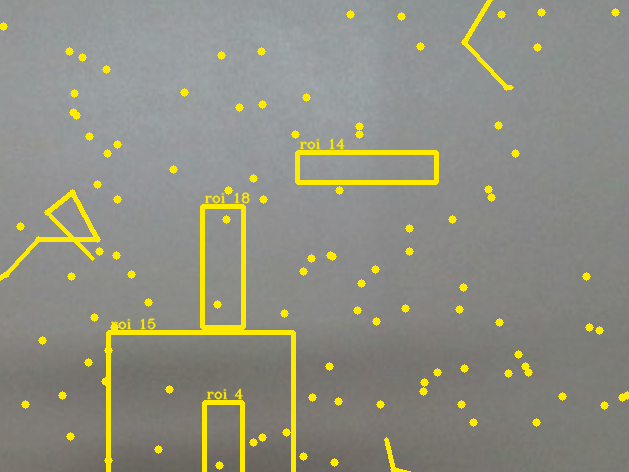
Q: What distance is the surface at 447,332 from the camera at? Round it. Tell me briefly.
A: 0.57m or so.
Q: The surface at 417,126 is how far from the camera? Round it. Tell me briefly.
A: About 0.56m from the camera.
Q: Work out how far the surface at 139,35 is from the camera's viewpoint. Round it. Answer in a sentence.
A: Its depth is about 0.53m.
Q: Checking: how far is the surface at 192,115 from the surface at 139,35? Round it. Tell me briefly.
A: Around 0.06m.
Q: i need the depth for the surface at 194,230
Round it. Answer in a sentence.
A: It's about 0.55m away.
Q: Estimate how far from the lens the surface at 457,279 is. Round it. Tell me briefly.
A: Looks like 0.57m.
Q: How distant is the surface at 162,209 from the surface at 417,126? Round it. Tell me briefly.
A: ~0.17m
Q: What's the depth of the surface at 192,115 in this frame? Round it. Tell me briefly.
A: Roughly 0.54m from the viewpoint.
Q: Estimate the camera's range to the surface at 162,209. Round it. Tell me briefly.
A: Looks like 0.54m.
